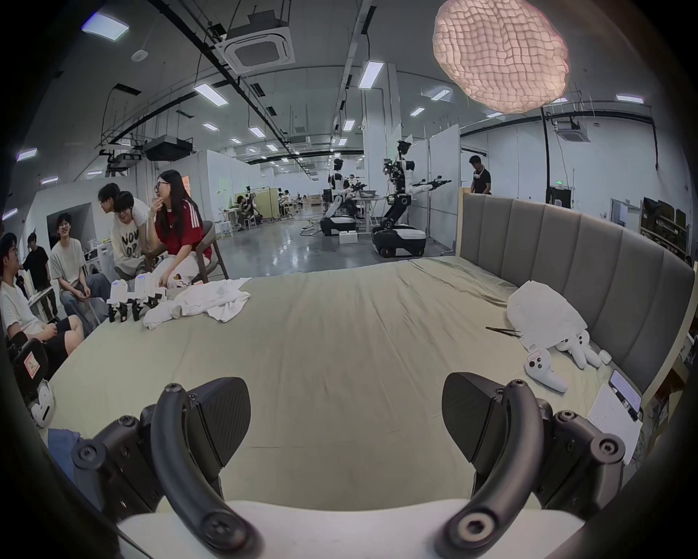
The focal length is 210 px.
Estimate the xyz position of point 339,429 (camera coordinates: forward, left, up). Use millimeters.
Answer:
(286, 16, -248)

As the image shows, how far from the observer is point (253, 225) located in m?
6.286

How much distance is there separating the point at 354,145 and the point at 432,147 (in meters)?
4.734

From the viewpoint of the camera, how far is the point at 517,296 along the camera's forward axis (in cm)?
50.0

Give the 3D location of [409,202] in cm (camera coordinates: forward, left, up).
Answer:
(252.0, -79.4, 102.2)

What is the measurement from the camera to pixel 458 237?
1.031 meters

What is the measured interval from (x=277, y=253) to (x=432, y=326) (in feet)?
10.532

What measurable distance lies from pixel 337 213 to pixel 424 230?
2.013 metres

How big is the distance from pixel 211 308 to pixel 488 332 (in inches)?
36.15

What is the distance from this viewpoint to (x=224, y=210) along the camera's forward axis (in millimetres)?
5479

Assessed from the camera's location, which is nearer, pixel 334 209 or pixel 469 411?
pixel 469 411

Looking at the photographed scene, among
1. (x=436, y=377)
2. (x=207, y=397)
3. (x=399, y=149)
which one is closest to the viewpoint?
(x=207, y=397)

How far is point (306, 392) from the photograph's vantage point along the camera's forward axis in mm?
358

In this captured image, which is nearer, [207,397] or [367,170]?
[207,397]

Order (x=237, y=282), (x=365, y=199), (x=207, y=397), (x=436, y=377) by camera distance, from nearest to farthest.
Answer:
(x=207, y=397) → (x=436, y=377) → (x=237, y=282) → (x=365, y=199)

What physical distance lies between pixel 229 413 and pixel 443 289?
2.491 feet

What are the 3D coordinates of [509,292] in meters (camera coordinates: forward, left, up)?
(0.630, -0.603, -0.045)

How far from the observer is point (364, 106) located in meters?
4.608

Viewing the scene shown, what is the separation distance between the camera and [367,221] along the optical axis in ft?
12.765

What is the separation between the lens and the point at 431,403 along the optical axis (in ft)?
1.035

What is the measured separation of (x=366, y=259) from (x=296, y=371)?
7.588ft

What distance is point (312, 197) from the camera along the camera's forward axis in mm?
6816

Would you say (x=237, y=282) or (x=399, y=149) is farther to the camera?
(x=399, y=149)
